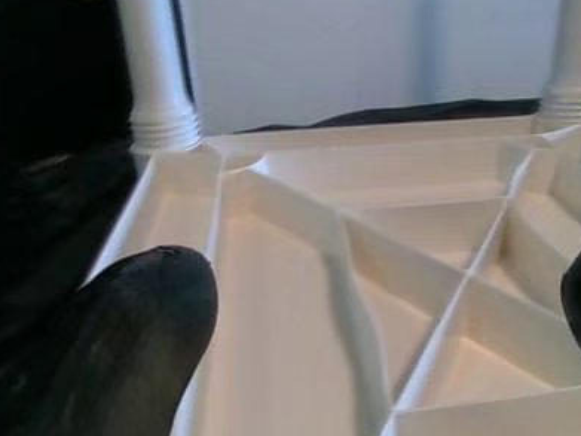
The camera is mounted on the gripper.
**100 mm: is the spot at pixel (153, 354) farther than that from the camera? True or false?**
False.

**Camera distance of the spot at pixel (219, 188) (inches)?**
That's 16.5 in.

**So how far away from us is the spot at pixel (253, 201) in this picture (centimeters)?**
Looks like 41.4 cm.

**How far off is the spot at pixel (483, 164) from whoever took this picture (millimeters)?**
Roughly 461 mm.

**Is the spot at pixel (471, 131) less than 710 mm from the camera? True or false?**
True.

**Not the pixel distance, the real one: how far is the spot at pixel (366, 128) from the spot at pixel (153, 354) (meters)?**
My estimate is 0.425 m.

